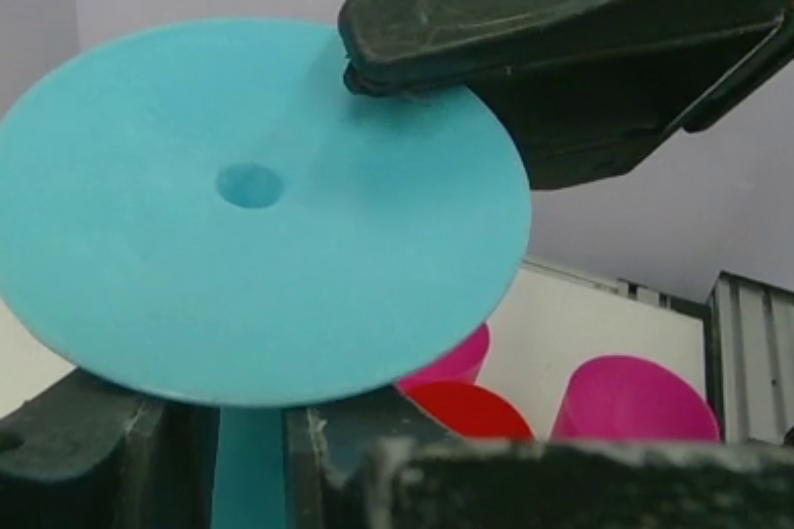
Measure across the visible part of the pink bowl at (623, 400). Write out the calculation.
Real span ~ 7.7 cm
Opposite edges: (565, 397), (702, 399)
Apparent span = sqrt((702 - 565)**2 + (399 - 397)**2) = 137 px
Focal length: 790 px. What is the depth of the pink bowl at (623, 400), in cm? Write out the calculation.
Distance = focal length * real span / apparent span = 790 * 7.7 / 137 = 44.4 cm
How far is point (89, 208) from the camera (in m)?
0.10
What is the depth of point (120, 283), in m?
0.09
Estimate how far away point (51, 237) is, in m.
0.10
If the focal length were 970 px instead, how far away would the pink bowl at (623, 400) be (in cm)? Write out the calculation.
Distance = focal length * real span / apparent span = 970 * 7.7 / 137 = 54.5 cm
